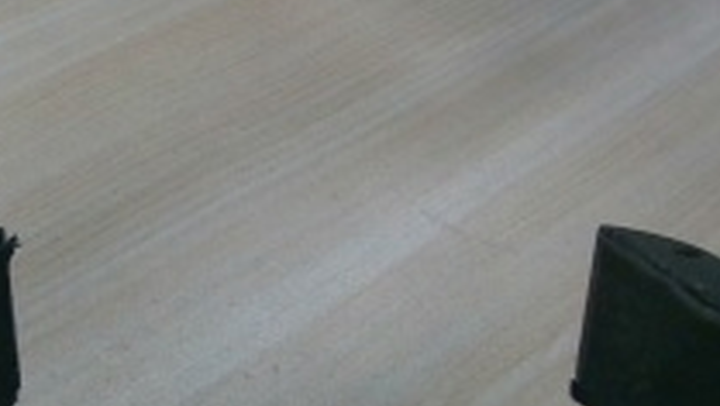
- measured depth of the point at column 339, row 211: 6 inches
- estimated depth of the point at column 142, row 22: 7 inches
- measured depth of the point at column 666, row 36: 7 inches
- depth reading for the point at column 501, row 366: 5 inches
- nearer of the point at column 222, row 87 and the point at column 215, row 342: the point at column 215, row 342
